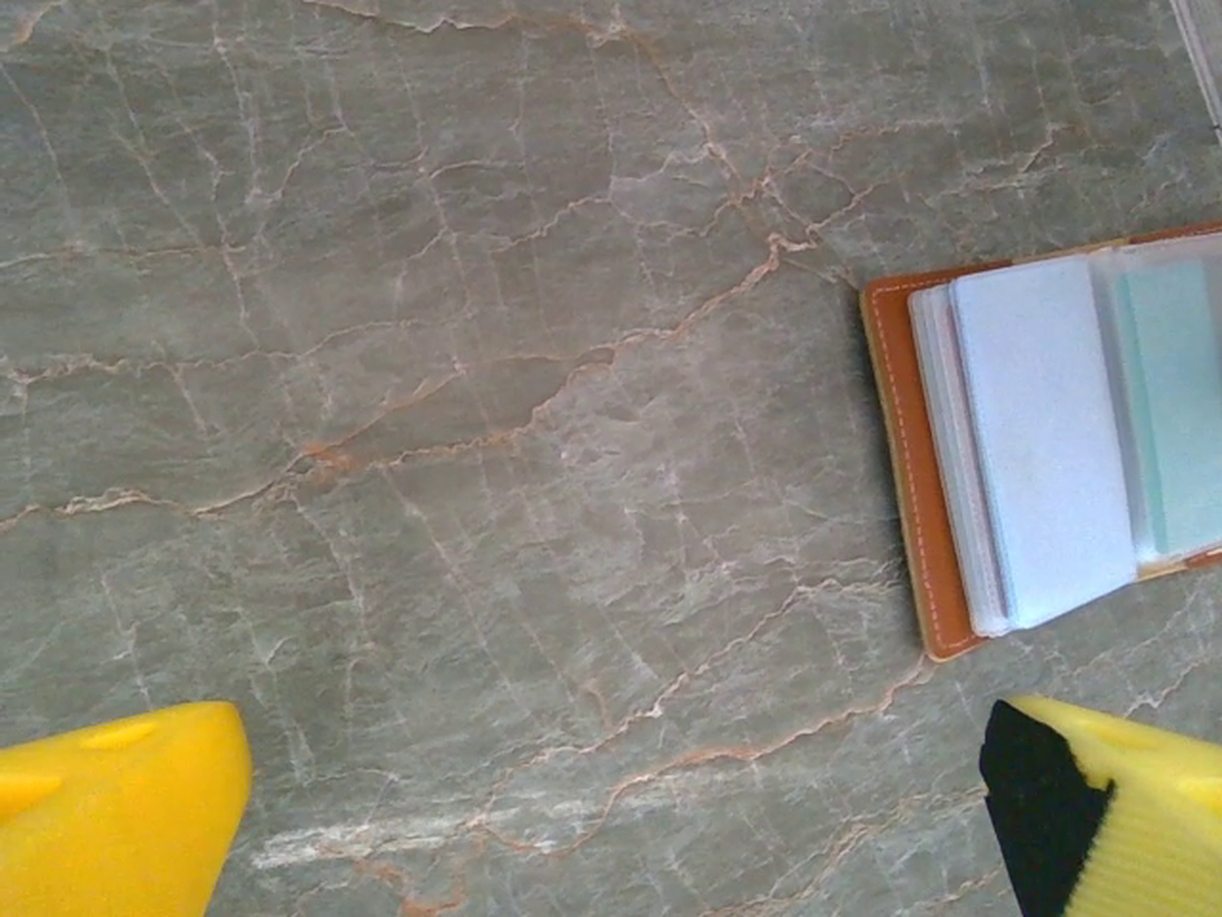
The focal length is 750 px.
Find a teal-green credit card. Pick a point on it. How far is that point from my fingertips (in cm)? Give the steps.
Where the fingertips would meet: at (611, 738), depth ≈ 9.4 cm
Teal-green credit card: at (1171, 402), depth ≈ 22.3 cm
Ahead = object depth - fingertip depth = 22.3 - 9.4 = 12.9 cm
Right of the fingertips ≈ 17.0 cm
Down from the fingertips ≈ -5.2 cm
Straight-line distance = sqrt(ahead^2 + right^2 + down^2) = sqrt(12.9^2 + 17.0^2 + (-5.2)^2) = 22.0 cm
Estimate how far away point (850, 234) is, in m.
0.203
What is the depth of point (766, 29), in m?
0.196
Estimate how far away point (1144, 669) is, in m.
0.237
